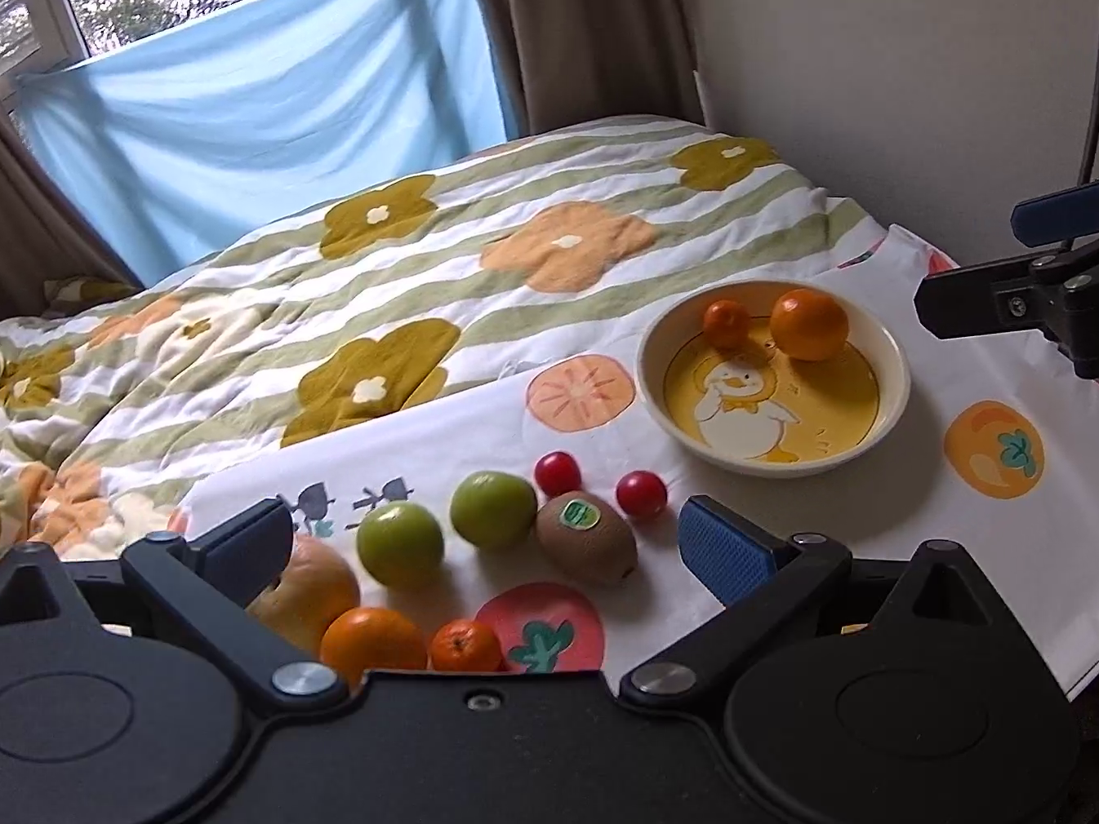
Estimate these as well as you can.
Width of the kiwi at (585, 538) please.
Options: 1.4 cm | 6.4 cm | 3.0 cm | 0.7 cm
6.4 cm

